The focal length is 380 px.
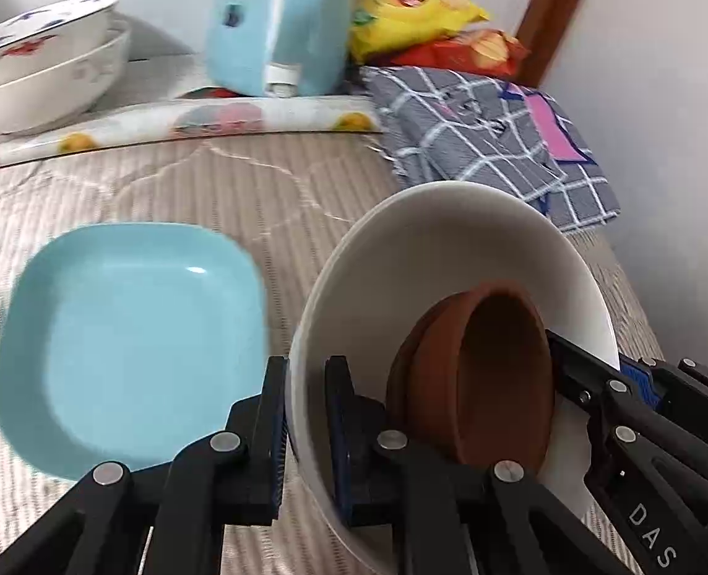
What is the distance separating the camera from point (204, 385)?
18.0 centimetres

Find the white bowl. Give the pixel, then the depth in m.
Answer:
(442, 236), 0.128 m

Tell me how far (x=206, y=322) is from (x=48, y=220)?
15.8 centimetres

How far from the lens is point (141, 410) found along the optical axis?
0.537 ft

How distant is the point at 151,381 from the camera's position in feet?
0.56

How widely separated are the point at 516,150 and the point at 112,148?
0.38m

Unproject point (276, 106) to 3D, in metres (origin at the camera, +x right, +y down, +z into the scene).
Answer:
(-0.062, -0.152, 0.289)

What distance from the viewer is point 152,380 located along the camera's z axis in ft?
0.57

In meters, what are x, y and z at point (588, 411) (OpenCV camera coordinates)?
(0.080, 0.042, 0.106)

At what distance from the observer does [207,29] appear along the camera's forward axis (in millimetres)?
357

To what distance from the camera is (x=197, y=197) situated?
0.25 meters

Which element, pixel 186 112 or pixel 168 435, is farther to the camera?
pixel 186 112

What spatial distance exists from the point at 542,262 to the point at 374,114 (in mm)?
247

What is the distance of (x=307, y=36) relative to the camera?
0.24 metres

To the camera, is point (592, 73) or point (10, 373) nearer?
point (10, 373)

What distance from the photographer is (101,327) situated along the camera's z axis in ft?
0.57

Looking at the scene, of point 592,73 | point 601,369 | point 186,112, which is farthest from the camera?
point 592,73

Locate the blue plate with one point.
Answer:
[132, 342]

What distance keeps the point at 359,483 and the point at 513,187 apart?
24.9 cm
